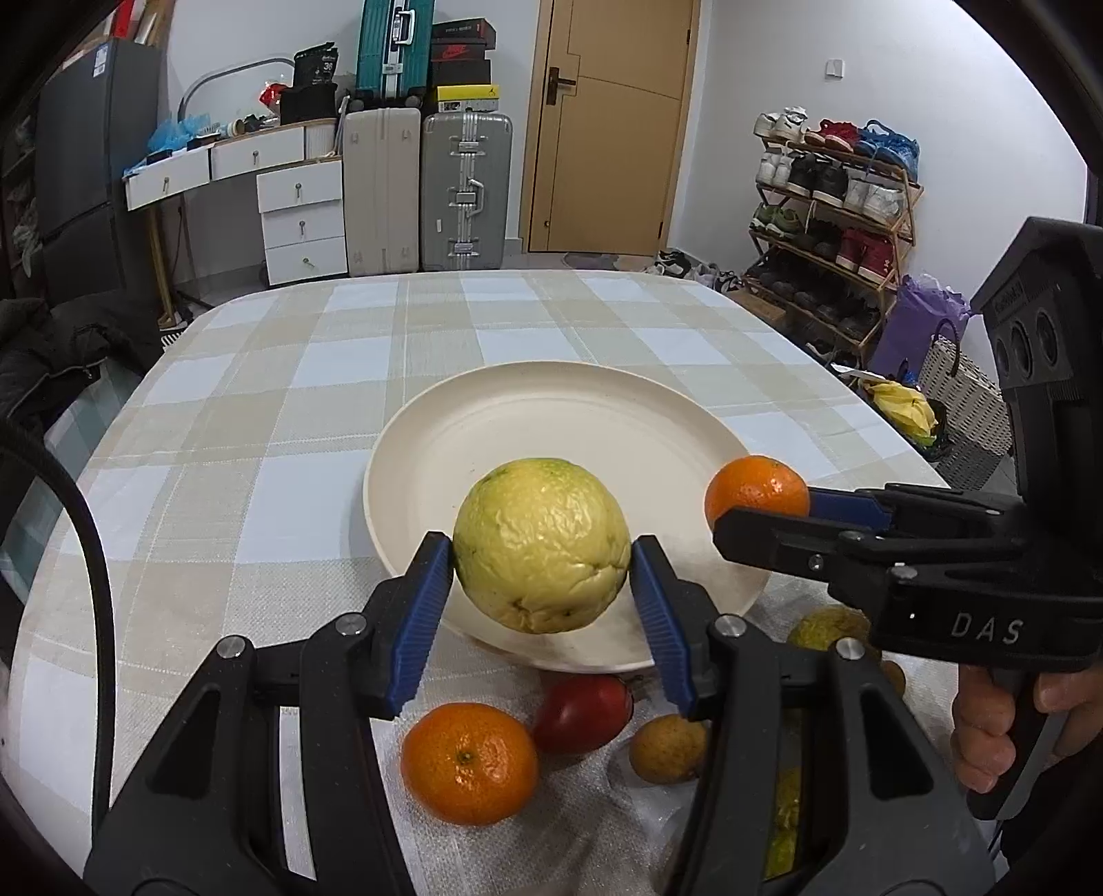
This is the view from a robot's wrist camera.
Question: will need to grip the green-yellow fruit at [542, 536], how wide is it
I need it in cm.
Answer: 4.5 centimeters

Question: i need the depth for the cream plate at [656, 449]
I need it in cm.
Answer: 24.1 centimeters

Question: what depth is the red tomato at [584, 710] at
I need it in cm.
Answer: 11.3 centimeters

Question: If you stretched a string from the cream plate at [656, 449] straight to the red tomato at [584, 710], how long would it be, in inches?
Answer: 6.3 inches

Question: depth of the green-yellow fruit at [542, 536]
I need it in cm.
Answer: 9.4 centimeters

